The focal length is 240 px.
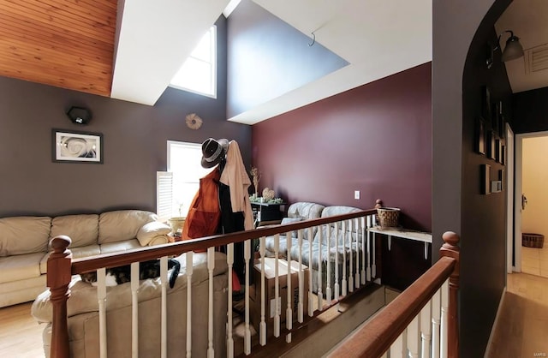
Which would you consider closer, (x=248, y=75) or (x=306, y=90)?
(x=306, y=90)

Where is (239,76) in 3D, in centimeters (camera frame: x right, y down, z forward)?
(-72, -211, 491)

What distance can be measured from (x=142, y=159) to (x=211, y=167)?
3042 mm

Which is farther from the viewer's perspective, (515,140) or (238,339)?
(515,140)

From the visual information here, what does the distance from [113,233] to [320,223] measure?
11.1 feet

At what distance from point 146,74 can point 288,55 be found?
205 centimetres

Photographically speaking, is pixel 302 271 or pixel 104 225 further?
pixel 104 225

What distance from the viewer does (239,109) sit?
4.86 metres

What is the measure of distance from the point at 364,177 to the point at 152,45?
2985mm

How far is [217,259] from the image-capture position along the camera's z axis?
1701mm

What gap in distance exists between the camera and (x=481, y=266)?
1.76 m

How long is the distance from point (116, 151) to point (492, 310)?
17.7ft

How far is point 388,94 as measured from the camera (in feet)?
10.1

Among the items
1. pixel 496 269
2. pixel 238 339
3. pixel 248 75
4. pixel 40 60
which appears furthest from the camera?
pixel 248 75

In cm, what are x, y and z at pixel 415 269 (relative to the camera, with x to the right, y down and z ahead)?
(166, 106, 279)

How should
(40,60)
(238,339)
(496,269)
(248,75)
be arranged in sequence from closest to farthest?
(238,339)
(496,269)
(40,60)
(248,75)

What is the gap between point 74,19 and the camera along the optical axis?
2.79m

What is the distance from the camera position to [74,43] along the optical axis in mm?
3082

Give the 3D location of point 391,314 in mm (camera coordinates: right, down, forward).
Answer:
(371, 428, 750)

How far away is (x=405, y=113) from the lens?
2.91m

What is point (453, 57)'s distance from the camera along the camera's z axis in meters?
1.37

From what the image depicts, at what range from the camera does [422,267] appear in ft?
9.05

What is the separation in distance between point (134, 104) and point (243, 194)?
140 inches
